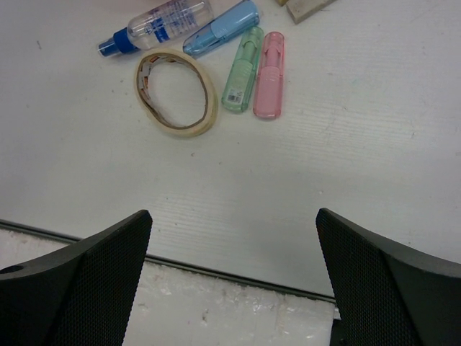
Q1. In the photo, does the pink-capped highlighter seen at (x=269, y=83) appear to the left of the hand?
[a] Yes [b] No
A1. b

Q2. Robot, how far are your fingertips from the green marker seen at (x=240, y=81)?
[a] 367 millimeters [b] 171 millimeters
A2. b

Q3. How far to go forward till I'm level with the pink-capped highlighter seen at (x=269, y=83)?
[a] 390 millimeters [b] 161 millimeters [c] 251 millimeters [d] 607 millimeters
A3. b

Q4. Work out how far the gripper fingertips are from the blue marker seen at (x=242, y=17).
[a] 153 millimeters [b] 218 millimeters [c] 107 millimeters [d] 75 millimeters
A4. b

